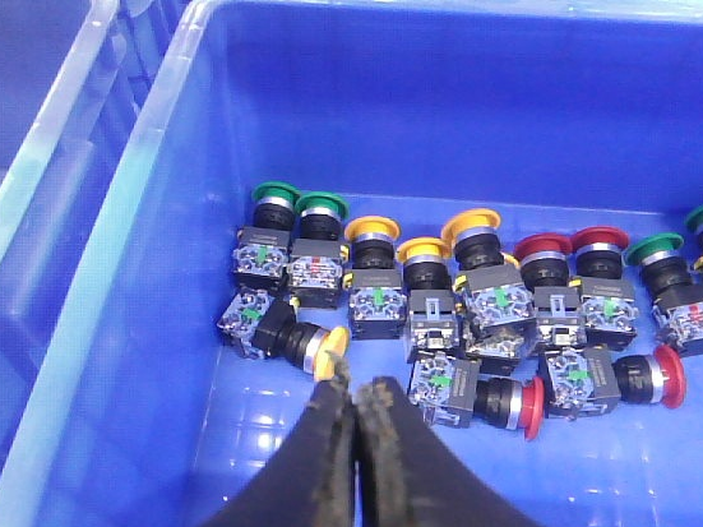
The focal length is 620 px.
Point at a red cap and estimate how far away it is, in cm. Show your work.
Pixel: (549, 241)
Endpoints: (515, 249), (569, 241)
Span in the image = √((569 − 515)² + (249 − 241)²) = 55 px
True span ≈ 3.5 cm
Depth = focal length × true span / span in the image = 620 × 3.5 / 55 = 39.5 cm
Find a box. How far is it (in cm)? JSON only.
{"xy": [565, 120], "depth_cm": 40.5}
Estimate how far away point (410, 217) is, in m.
0.468
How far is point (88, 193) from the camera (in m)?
0.318
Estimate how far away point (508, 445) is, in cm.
37.6
